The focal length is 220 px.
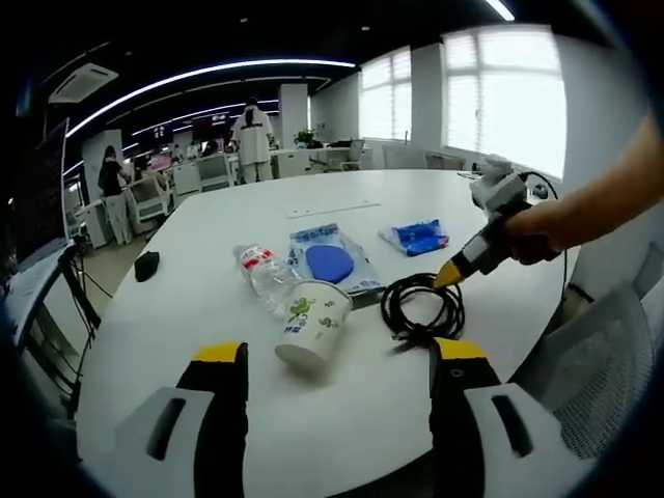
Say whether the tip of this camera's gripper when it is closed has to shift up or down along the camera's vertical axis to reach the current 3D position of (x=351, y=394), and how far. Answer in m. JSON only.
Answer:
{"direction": "down", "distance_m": 0.093}

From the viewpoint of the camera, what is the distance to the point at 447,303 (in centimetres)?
27.1

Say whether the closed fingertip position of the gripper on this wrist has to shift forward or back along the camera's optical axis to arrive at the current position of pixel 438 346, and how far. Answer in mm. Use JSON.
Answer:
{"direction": "back", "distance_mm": 30}

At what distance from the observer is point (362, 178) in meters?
1.039

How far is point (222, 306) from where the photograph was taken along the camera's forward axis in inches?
11.13

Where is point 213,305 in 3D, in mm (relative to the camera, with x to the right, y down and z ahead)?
(-190, 88, 283)

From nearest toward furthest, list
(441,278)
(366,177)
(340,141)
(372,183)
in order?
(441,278), (372,183), (366,177), (340,141)

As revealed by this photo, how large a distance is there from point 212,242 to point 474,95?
3.094 m

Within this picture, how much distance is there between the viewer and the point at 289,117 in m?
5.239

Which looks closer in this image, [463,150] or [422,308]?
[422,308]

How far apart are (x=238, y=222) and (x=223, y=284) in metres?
0.291

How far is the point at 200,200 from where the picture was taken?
0.840m

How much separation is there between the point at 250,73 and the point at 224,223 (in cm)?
533.2

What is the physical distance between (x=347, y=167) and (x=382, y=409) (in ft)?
11.398

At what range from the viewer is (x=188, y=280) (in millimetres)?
332

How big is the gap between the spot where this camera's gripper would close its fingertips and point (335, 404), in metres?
0.108

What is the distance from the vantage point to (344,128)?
202.47 inches

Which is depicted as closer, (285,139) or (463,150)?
(463,150)

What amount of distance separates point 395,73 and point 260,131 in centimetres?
280.9

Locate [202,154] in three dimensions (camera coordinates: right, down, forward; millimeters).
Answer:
(-1746, -1192, 2226)

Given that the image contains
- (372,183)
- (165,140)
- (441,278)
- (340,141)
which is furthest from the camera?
(340,141)

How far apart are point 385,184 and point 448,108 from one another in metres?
2.522

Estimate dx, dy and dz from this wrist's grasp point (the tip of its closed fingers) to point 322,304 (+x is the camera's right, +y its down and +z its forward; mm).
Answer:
(-14, 7, 89)

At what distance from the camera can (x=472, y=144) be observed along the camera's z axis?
2.185m

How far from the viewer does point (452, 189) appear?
925mm

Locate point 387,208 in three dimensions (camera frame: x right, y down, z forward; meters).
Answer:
(0.149, -0.119, 0.651)

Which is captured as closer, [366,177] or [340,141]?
[366,177]
